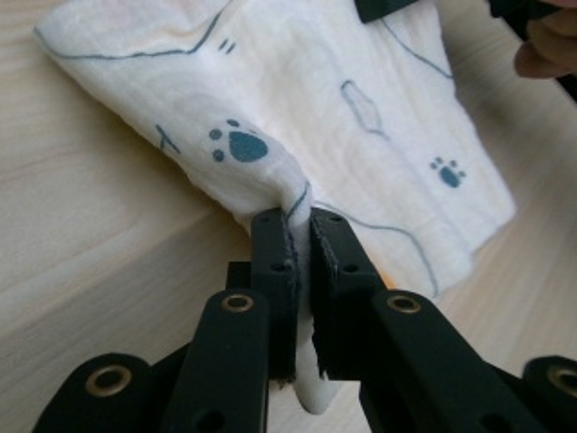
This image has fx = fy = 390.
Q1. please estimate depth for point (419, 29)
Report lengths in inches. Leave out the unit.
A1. 7

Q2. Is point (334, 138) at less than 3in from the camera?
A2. no

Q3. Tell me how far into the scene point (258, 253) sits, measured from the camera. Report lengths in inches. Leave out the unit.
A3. 3

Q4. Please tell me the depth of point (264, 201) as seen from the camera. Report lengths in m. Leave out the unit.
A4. 0.10

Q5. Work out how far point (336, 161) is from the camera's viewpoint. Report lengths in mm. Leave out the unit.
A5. 141

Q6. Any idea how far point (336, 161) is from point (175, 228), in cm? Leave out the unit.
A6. 6

